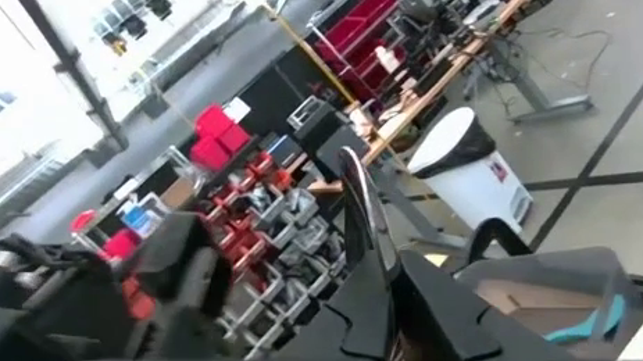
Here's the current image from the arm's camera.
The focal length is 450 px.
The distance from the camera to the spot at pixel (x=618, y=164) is 200 centimetres.
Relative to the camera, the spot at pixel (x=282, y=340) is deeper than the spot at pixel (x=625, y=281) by 177 centimetres.
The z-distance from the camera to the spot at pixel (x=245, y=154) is 223 centimetres.
